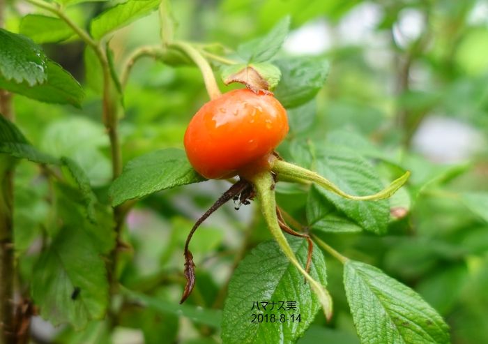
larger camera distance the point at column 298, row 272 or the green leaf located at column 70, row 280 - The green leaf located at column 70, row 280
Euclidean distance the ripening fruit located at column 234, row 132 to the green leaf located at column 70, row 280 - 0.07 m
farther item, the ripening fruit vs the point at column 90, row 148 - The point at column 90, row 148
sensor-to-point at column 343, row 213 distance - 0.19 m
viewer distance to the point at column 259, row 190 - 0.17 m
